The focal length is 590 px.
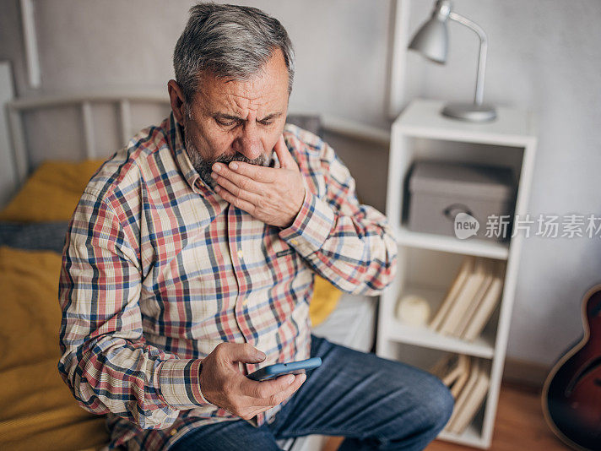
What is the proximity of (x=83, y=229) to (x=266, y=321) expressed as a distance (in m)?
0.35

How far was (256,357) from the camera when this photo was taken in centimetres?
79

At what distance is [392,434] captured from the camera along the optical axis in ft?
3.83

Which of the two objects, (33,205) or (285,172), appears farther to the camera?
(33,205)

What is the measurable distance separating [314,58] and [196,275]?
3.29ft

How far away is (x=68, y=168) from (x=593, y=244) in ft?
5.73

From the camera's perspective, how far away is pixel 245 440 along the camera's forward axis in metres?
1.01

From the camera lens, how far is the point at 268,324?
41.9 inches

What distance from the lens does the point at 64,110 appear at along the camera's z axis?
86.8 inches

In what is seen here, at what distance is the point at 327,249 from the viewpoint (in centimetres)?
105

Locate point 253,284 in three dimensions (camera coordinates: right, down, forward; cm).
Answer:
(-8, 10, 104)

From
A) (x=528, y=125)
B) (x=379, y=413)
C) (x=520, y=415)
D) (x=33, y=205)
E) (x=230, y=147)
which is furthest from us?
(x=33, y=205)

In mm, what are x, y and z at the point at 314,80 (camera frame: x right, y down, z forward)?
(43, -446, 1803)

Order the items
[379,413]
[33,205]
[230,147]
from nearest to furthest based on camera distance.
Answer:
[230,147] < [379,413] < [33,205]

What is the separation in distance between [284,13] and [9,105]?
3.77 feet

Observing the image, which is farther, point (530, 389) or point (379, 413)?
point (530, 389)

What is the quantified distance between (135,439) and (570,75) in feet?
4.43

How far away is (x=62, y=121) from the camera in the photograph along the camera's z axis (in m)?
2.22

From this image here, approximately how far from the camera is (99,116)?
2.15m

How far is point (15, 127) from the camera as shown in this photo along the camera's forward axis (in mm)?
2237

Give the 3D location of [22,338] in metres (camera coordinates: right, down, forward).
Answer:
(-0.65, 0.26, 1.37)

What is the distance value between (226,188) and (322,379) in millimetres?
514

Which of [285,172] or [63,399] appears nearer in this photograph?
[285,172]
